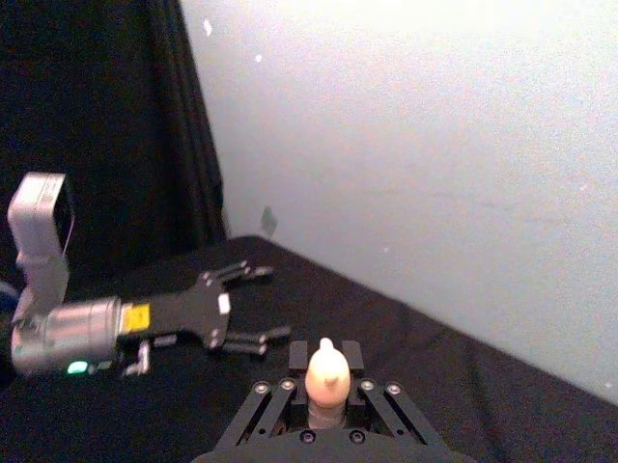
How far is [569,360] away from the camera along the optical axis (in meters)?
0.401

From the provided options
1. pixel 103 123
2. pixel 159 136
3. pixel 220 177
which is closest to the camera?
pixel 103 123

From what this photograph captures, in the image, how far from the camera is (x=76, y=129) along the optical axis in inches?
31.04

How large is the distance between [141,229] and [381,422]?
2.940 feet

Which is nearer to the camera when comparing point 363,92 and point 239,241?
point 363,92

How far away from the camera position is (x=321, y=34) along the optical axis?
54.0cm

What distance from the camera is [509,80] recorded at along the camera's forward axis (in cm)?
36.4

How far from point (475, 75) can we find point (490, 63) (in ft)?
0.060

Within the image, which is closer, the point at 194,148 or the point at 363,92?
the point at 363,92

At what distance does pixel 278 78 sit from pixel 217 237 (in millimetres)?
480

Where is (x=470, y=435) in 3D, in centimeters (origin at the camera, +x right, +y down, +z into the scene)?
(15.3, 19.1, 35.2)

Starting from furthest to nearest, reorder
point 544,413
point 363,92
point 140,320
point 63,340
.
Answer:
point 363,92 → point 544,413 → point 140,320 → point 63,340

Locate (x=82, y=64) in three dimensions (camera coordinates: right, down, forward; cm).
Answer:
(-45.9, -34.4, 77.0)

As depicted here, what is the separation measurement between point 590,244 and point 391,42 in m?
0.306

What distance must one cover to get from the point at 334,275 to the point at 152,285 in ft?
1.137

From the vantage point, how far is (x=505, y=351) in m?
0.459

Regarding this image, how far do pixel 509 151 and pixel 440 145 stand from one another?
0.261 ft

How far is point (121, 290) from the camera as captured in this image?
0.712 m

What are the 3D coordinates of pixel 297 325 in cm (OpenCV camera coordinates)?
(-1.3, 13.5, 54.6)

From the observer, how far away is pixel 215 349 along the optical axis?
0.325 m

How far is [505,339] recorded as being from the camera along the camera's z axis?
454 mm

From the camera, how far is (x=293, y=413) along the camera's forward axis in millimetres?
128

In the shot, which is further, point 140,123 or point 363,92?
point 140,123
